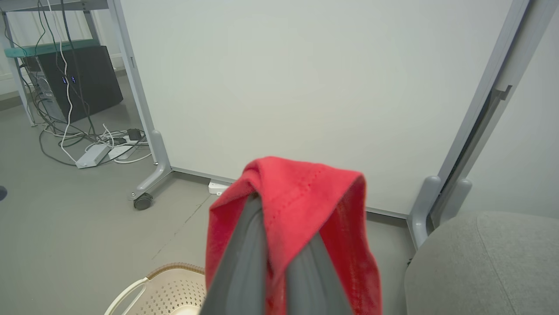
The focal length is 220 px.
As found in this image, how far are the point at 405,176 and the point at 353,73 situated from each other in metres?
0.34

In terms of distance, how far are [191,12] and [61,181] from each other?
3.192 feet

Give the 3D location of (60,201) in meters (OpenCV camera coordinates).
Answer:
(-0.873, 0.182, 0.819)

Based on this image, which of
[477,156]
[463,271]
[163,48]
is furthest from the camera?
[163,48]

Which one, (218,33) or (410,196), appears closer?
(218,33)

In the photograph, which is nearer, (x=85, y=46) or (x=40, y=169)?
(x=40, y=169)

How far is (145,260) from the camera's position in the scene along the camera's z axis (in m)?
0.62

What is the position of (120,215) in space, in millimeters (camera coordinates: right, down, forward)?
(-573, 220, 766)

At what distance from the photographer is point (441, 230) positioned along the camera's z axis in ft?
1.29

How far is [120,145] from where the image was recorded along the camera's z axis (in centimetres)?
116.1

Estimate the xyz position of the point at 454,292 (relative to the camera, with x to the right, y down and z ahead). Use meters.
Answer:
(0.255, 0.196, 0.290)

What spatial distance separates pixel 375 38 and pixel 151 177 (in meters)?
0.88

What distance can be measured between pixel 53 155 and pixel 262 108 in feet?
4.15

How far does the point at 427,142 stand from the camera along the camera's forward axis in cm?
55.3

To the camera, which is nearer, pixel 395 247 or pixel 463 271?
pixel 463 271

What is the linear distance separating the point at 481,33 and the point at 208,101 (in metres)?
0.70

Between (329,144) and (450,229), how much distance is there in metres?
0.35

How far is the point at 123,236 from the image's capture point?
69.2 centimetres

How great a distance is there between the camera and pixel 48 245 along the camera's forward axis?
0.65 m

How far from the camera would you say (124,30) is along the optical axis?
64.0cm

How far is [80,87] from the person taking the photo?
1.37 m

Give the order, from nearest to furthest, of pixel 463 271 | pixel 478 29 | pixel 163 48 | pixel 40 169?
pixel 463 271, pixel 478 29, pixel 163 48, pixel 40 169

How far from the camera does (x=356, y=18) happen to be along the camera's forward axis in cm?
46.3
